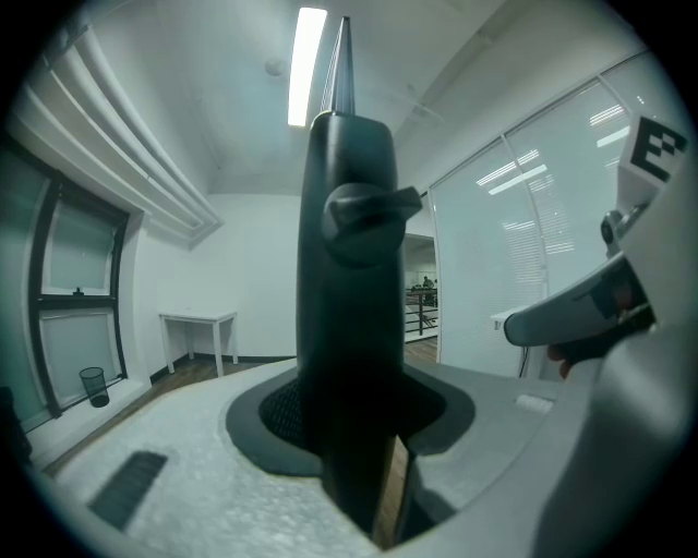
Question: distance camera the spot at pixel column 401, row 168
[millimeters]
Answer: 2502 mm

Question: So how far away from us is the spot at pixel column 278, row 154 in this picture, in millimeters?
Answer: 2359 mm

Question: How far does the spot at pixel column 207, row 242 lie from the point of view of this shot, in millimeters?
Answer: 1965 mm

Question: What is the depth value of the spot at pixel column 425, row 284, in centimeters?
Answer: 393.2 cm

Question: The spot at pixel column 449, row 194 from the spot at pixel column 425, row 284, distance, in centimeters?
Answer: 267.5 cm

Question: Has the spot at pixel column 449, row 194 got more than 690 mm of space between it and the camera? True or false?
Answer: true

